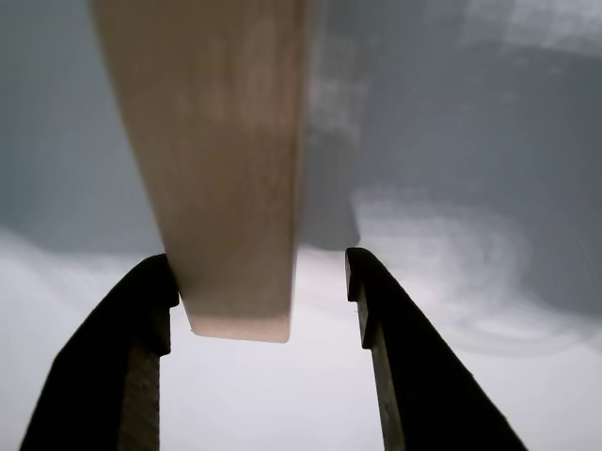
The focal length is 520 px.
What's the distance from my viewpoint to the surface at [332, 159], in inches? Roughly 5 inches
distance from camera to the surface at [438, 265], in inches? Roughly 5 inches
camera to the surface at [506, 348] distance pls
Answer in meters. Roughly 0.15 meters
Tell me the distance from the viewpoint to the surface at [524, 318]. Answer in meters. Roughly 0.14 meters
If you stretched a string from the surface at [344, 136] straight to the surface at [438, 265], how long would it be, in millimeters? Roughly 44 millimeters
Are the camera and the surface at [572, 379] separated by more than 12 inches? No
